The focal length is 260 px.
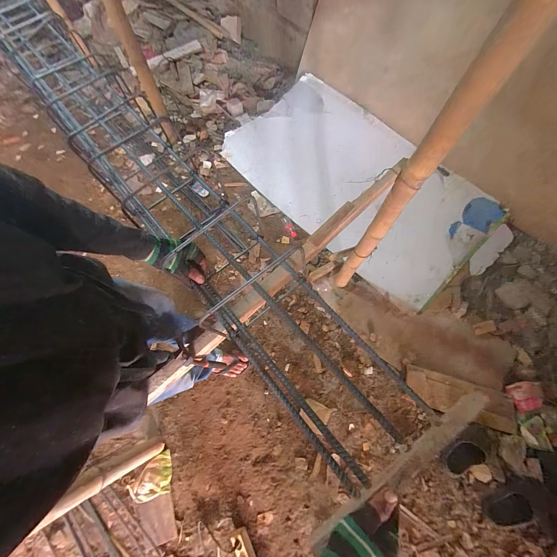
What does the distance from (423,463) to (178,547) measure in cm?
101.8

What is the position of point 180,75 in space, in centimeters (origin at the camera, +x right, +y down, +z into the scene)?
(-77.1, -159.0, 201.6)

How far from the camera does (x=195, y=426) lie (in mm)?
1130

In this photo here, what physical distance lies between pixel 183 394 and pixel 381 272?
3.906 feet

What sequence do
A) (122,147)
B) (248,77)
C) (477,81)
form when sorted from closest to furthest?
(477,81)
(122,147)
(248,77)

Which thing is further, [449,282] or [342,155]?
[342,155]

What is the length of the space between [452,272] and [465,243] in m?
0.212

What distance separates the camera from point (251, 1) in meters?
2.001

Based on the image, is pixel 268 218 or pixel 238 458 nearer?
pixel 238 458

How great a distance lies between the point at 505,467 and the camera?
1064 mm

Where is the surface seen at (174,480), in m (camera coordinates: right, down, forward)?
(-0.428, 0.828, 1.056)

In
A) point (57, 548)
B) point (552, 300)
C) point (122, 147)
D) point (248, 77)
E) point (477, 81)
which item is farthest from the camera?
point (248, 77)

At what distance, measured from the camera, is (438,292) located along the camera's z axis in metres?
1.362

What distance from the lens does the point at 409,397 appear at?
1.173 m

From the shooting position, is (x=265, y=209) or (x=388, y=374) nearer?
(x=388, y=374)

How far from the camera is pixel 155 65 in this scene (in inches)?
77.44

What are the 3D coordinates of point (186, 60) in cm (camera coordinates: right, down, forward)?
(-73.4, -173.7, 205.0)

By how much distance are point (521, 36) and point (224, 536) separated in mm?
1544

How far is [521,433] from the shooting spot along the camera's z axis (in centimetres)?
113.8

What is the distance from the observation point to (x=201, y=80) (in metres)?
2.084

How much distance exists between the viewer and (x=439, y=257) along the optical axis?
1.475m

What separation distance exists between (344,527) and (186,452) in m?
0.964

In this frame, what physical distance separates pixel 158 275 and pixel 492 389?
1761 mm
